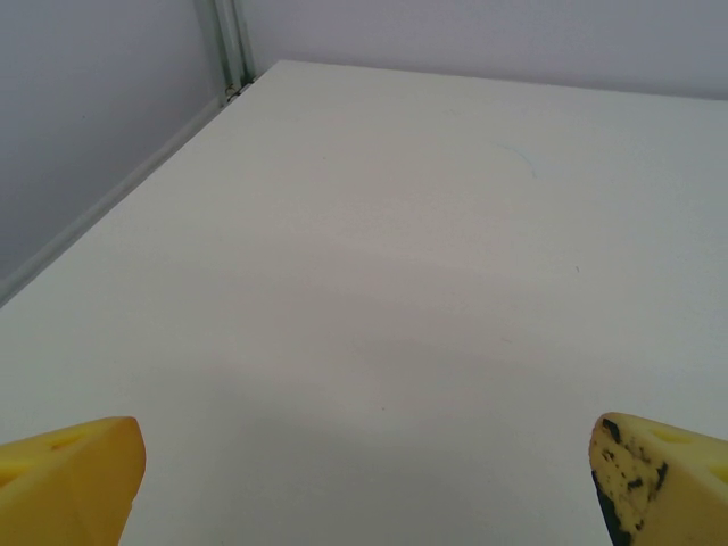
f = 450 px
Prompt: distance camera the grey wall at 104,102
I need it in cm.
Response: 34.0

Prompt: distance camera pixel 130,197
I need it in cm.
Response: 29.5

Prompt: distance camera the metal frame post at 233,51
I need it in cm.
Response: 43.7

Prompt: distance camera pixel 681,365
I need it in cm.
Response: 19.4

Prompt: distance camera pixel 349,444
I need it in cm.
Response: 17.5

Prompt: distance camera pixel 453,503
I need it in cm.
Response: 15.9

